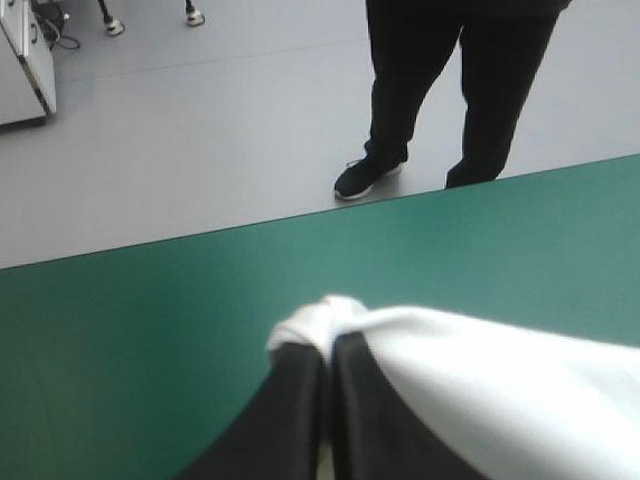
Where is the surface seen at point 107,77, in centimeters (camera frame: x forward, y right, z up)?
(233.9, -89.3, 68.6)

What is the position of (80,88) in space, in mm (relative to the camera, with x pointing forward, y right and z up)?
(2295, -990, 626)

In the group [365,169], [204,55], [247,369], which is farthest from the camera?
[204,55]

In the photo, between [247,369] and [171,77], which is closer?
[247,369]

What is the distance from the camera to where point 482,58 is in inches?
47.95

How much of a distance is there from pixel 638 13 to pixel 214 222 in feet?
7.018

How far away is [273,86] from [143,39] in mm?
715

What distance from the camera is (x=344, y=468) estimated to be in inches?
3.49

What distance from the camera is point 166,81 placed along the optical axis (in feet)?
7.565

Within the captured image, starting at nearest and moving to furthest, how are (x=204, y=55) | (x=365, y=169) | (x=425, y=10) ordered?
(x=425, y=10), (x=365, y=169), (x=204, y=55)

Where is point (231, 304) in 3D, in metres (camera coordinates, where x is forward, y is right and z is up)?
(0.630, -0.101, -0.073)

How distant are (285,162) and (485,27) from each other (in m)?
0.971

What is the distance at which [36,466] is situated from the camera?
1.730 ft

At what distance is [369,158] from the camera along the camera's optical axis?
1.847 metres

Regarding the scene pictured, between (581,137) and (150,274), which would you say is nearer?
(150,274)

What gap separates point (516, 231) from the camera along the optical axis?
67.9 centimetres

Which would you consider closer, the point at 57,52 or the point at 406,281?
the point at 406,281

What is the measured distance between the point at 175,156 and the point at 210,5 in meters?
1.052

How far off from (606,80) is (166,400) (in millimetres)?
2241

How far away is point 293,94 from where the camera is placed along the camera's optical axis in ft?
7.271

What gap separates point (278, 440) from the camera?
0.251 ft

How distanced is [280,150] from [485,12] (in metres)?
1.045

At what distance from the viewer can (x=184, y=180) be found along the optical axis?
1946 mm
